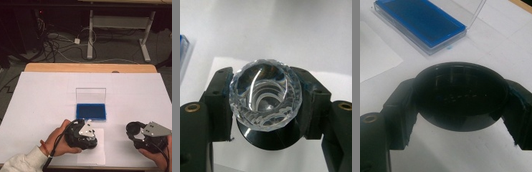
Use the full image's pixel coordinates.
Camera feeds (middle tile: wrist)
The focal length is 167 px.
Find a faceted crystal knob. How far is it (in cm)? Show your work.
Position in the image: (266, 96)
Edge pixels: (265, 60), (265, 131)
Size in pixels = 131 - 60 = 71 px
Real size ≈ 4.1 cm
Distance from the camera = focal length · real size / size in pixels = 167 · 4.1 / 71 = 9.6 cm
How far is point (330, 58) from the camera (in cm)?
17.1
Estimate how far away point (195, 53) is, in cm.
18.9
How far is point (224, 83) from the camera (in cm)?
9.2
